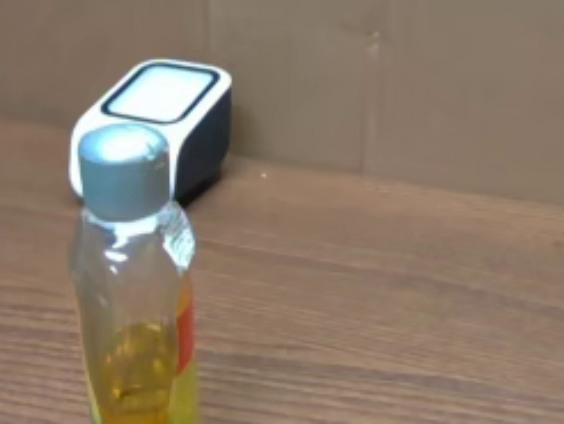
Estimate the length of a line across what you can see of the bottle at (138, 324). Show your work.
True span ≈ 4.0 cm
Opposite edges: (81, 327), (191, 322)
Span in pixels = √((191 − 81)² + (327 − 322)²) = 110 px
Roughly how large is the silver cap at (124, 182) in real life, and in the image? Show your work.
True span ≈ 3.3 cm
Opposite edges: (121, 124), (127, 218)
Span in pixels = √((127 − 121)² + (218 − 124)²) = 94 px
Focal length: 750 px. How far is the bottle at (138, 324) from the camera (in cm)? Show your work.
Distance from the camera = focal length × true span ÷ span in pixels = 750 × 4.0 ÷ 110 = 27.3 cm
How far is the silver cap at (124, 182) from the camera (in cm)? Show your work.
Distance from the camera = focal length × true span ÷ span in pixels = 750 × 3.3 ÷ 94 = 26.3 cm
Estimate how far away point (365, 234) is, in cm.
55.9
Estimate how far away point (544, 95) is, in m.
0.592
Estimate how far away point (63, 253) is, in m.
0.508
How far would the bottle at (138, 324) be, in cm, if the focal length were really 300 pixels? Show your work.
Distance from the camera = focal length × true span ÷ span in pixels = 300 × 4.0 ÷ 110 = 10.9 cm
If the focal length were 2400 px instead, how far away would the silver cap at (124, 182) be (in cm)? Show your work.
Distance from the camera = focal length × true span ÷ span in pixels = 2400 × 3.3 ÷ 94 = 84.3 cm
